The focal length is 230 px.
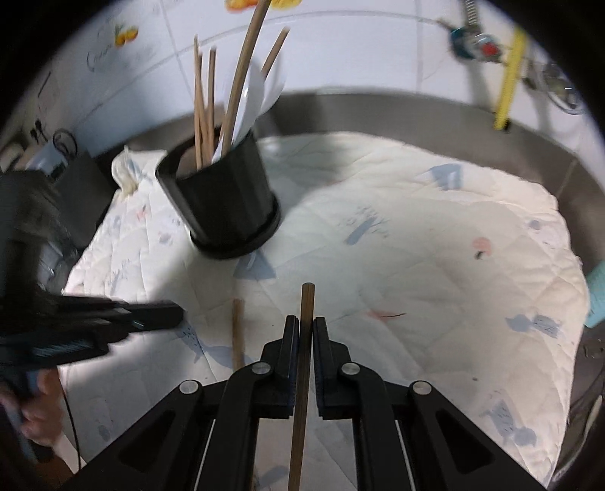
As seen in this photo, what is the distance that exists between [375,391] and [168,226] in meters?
0.328

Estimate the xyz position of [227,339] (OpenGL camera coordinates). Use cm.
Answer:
(-6.7, -6.9, -18.9)

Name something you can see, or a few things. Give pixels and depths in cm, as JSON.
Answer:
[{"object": "steel counter basin", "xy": [416, 110], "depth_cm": 21.4}]

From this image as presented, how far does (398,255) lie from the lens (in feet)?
0.695

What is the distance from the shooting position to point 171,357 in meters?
0.183

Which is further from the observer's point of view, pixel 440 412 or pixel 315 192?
pixel 315 192

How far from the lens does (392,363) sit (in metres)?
0.158

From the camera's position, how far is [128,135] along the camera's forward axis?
32.9 centimetres

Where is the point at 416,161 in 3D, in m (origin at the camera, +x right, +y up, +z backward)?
(0.140, 0.124, -0.245)

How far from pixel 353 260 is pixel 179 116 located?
0.351 meters

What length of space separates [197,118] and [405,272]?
0.887 feet

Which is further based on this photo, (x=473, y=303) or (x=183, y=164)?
(x=183, y=164)

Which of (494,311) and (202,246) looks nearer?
(494,311)

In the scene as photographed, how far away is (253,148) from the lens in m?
0.187

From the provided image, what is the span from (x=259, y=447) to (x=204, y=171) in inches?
8.52

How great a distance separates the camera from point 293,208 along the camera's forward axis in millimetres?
270

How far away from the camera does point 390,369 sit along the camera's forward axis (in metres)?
0.156

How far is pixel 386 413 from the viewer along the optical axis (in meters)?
0.055
